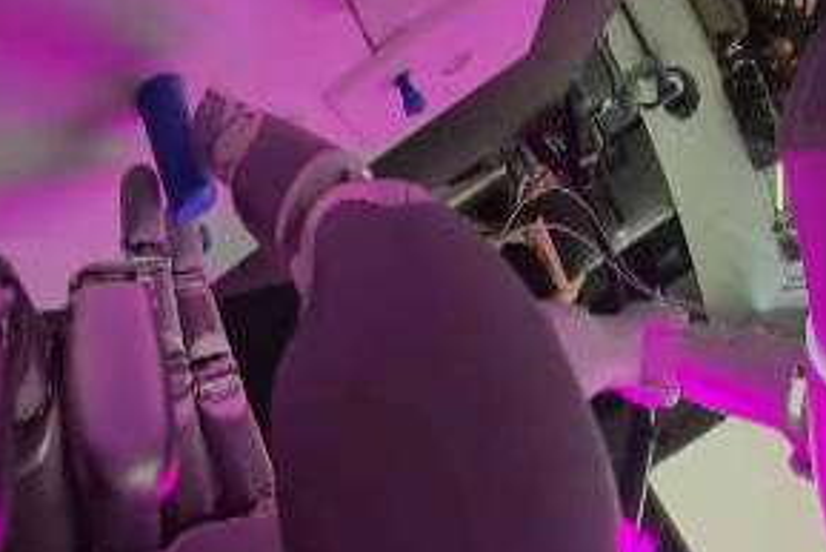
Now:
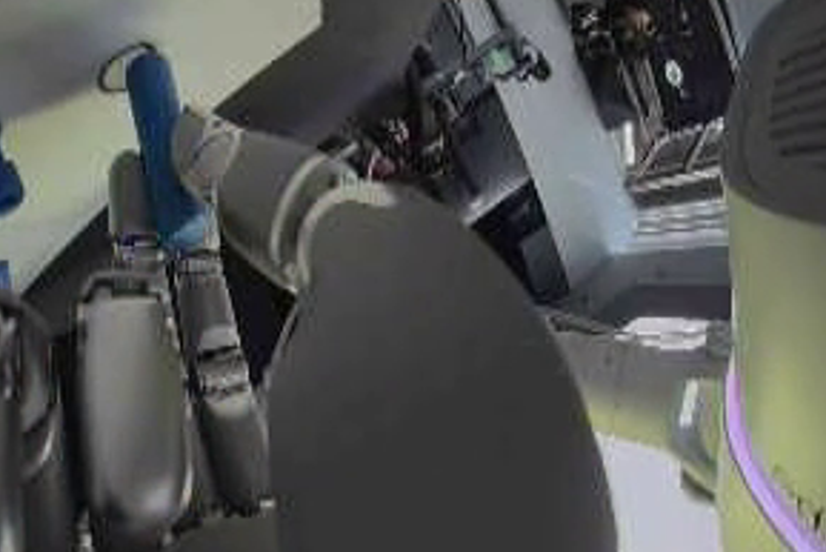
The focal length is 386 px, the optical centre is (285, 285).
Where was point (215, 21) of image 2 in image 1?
[487, 45]
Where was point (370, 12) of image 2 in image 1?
[552, 45]
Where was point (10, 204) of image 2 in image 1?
[414, 112]
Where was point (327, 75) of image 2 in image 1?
[517, 89]
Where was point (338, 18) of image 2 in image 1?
[535, 49]
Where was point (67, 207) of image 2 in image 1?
[372, 146]
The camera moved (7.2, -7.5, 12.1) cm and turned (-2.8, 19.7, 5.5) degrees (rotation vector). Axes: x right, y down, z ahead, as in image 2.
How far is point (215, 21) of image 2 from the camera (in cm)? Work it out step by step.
Match in image 1: (487, 45)
Lens distortion: too large to triangulate
Depth: about 13.8 cm
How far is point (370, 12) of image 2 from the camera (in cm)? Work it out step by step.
Match in image 1: (552, 45)
Lens distortion: too large to triangulate
Depth: about 24.0 cm
